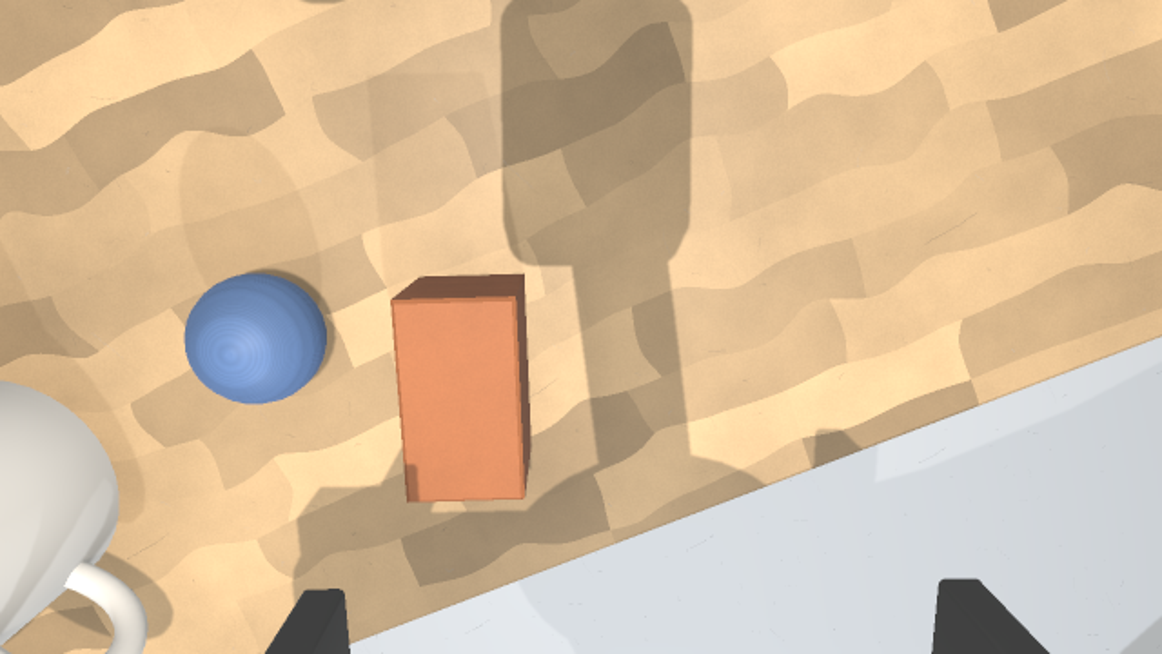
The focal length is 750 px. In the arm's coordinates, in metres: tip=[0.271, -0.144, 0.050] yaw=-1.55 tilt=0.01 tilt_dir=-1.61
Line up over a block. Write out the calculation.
Block: pixel (463, 387)
Going straight down, the gripper lands at: (602, 384)
Gap right in the image ~ -0.044 m
Gap up in the image ~ 0.014 m
Image right, in the arm's axes = (cos(yaw), sin(yaw)) = (cos(-1.55), sin(-1.55)) = (0.021, -1.000)
Image up, in the arm's axes = (-sin(yaw), cos(yaw)) = (1.000, 0.021)
Move = gap right * image right + gap up * image up = -0.044 * (0.021, -1.000) + 0.014 * (1.000, 0.021) = (0.013, 0.044) m
Goal = tip + move = (0.271, -0.144) + (0.013, 0.044) = (0.284, -0.100) m
Length of the move = sqrt(0.013**2 + 0.044**2) = 0.046 m
Lined up to begin with (within 0.02 m)? 0.046 >= 0.02, so no
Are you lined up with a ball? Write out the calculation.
Ball: pixel (255, 338)
Going straight down, the gripper lands at: (602, 384)
Gap right in the image ~ -0.106 m
Gap up in the image ~ 0.029 m
Image right, in the arm's axes = (cos(yaw), sin(yaw)) = (cos(-1.55), sin(-1.55)) = (0.021, -1.000)
Image up, in the arm's axes = (-sin(yaw), cos(yaw)) = (1.000, 0.021)
Move = gap right * image right + gap up * image up = -0.106 * (0.021, -1.000) + 0.029 * (1.000, 0.021) = (0.027, 0.107) m
Goal = tip + move = (0.271, -0.144) + (0.027, 0.107) = (0.298, -0.037) m
Length of the move = sqrt(0.027**2 + 0.107**2) = 0.110 m
Lined up (within 0.02 m)? 0.110 >= 0.02, so no
